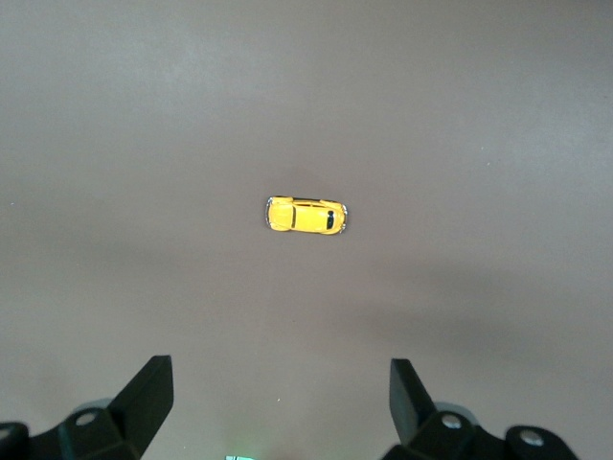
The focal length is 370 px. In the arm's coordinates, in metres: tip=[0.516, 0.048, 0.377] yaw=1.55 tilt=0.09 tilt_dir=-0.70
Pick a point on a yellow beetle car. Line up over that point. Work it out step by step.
Yellow beetle car: pixel (299, 215)
Where the gripper would land: (313, 227)
Gap right in the picture ≈ -0.019 m
Gap up in the picture ≈ 0.018 m
Picture right, in the arm's axes = (cos(yaw), sin(yaw)) = (cos(1.55), sin(1.55)) = (0.021, 1.000)
Picture up, in the arm's axes = (-sin(yaw), cos(yaw)) = (-1.000, 0.021)
Move = gap right × picture right + gap up × picture up = -0.019 × (0.021, 1.000) + 0.018 × (-1.000, 0.021) = (-0.018, -0.019) m
New position = tip + move = (0.516, 0.048) + (-0.018, -0.019) = (0.498, 0.029) m
Length of the move = √((-0.018)² + (-0.019)²) = 0.026 m
Lined up already (within 0.02 m)? 0.026 ≥ 0.02, so no
